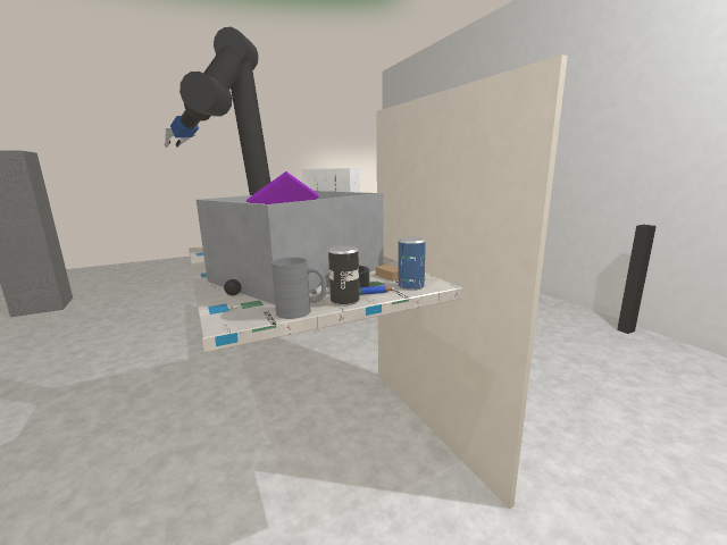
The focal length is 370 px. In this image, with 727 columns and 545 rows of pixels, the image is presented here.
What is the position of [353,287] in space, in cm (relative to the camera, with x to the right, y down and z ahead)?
(-2.1, 3.3, 79.7)

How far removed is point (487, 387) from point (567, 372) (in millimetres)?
1067

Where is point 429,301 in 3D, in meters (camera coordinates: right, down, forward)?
(0.158, 0.069, 0.874)

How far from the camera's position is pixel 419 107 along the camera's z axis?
4.502 ft

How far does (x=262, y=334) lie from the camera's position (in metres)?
0.709

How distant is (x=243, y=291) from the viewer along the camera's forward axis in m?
0.890

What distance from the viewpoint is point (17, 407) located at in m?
1.819

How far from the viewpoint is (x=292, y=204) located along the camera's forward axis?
804 mm

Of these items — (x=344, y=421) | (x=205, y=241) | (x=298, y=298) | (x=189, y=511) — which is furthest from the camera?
(x=344, y=421)

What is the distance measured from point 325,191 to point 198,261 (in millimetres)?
485

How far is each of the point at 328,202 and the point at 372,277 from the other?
24.4 cm

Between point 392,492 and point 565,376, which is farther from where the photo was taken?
point 565,376

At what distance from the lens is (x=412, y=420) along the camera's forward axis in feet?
5.474

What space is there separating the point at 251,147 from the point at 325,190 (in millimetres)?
272

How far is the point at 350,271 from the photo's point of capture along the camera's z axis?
30.80 inches

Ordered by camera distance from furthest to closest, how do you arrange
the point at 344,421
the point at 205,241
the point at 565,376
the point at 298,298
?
1. the point at 565,376
2. the point at 344,421
3. the point at 205,241
4. the point at 298,298

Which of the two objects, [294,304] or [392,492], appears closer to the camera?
[294,304]

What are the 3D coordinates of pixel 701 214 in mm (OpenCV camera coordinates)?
(2010, -348, 2181)

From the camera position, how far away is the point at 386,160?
1638mm

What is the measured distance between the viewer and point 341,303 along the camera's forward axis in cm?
79.9

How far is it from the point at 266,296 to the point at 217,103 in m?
0.585

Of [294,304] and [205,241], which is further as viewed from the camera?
[205,241]

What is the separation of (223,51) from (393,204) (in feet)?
2.809
